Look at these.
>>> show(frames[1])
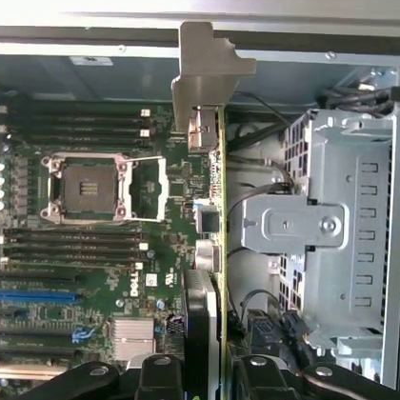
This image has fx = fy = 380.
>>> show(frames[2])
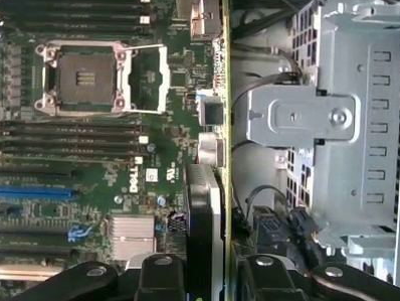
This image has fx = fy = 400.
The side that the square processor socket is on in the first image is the left.
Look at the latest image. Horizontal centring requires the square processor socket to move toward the right.
